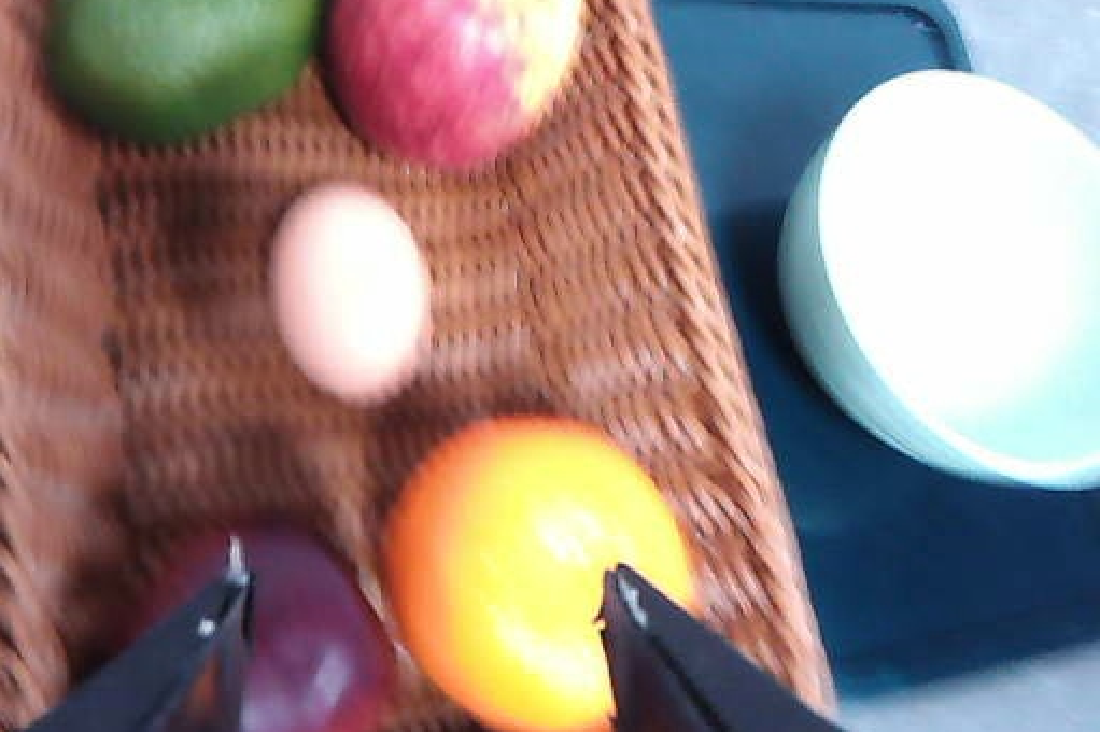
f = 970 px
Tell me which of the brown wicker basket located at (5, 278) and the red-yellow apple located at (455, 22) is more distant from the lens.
The red-yellow apple.
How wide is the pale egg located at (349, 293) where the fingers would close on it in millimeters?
43 mm.
